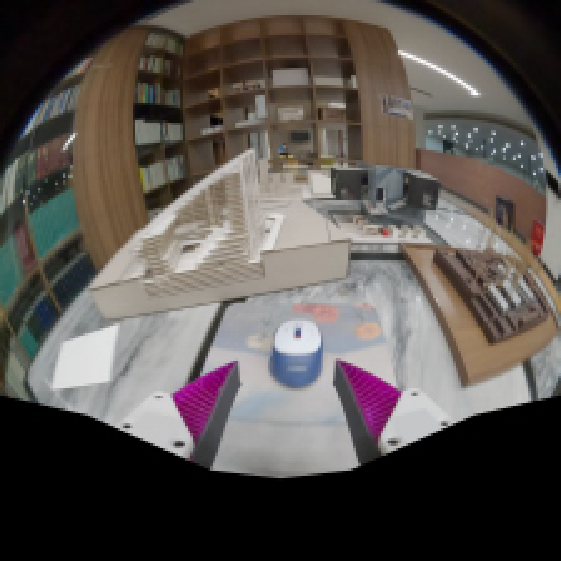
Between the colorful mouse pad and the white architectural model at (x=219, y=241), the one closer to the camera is the colorful mouse pad.
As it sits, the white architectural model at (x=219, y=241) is 0.224 metres tall.
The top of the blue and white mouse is 0.039 metres above the table.
